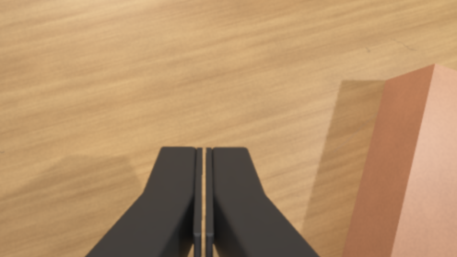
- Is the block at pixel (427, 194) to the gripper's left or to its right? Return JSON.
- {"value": "right"}
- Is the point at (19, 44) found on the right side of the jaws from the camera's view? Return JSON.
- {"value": false}
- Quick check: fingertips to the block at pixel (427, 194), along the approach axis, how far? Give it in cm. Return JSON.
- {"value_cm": 1.3}
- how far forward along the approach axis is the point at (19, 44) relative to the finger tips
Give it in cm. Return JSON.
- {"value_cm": 5.1}
